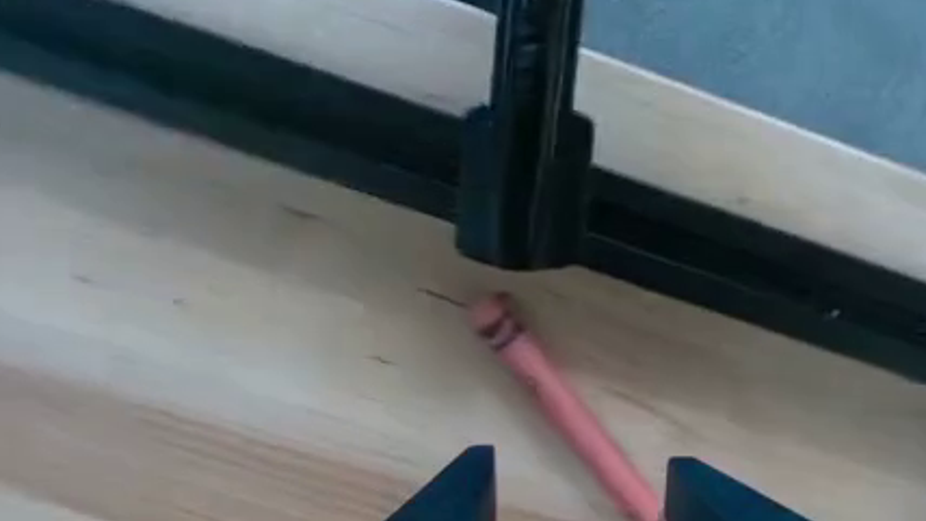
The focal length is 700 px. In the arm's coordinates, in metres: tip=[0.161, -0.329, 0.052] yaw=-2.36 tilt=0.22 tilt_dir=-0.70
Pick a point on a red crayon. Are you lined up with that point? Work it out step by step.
Red crayon: pixel (498, 325)
Where the gripper would land: (581, 403)
Error right in the image ≈ -0.019 m
Error up in the image ≈ 0.019 m
Image right, in the arm's axes = (cos(yaw), sin(yaw)) = (cos(-2.36), sin(-2.36)) = (-0.710, -0.704)
Image up, in the arm's axes = (-sin(yaw), cos(yaw)) = (0.704, -0.710)
Move = error right · image right + error up · image up = -0.019 · (-0.710, -0.704) + 0.019 · (0.704, -0.710) = (0.027, 0.000) m
Target = tip + move = (0.161, -0.329) + (0.027, 0.000) = (0.188, -0.329) m
Length of the move = √(0.027² + 0.000²) = 0.027 m
Lined up (within 0.02 m)? 0.027 ≥ 0.02, so no
